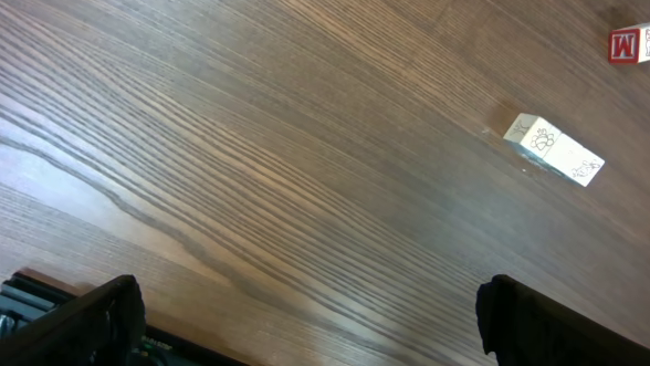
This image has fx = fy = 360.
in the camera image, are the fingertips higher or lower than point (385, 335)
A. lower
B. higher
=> B
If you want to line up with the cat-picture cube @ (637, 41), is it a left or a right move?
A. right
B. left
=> A
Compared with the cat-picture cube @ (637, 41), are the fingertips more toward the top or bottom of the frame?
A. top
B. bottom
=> B
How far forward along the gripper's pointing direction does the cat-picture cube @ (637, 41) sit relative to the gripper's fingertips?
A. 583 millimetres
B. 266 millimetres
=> B
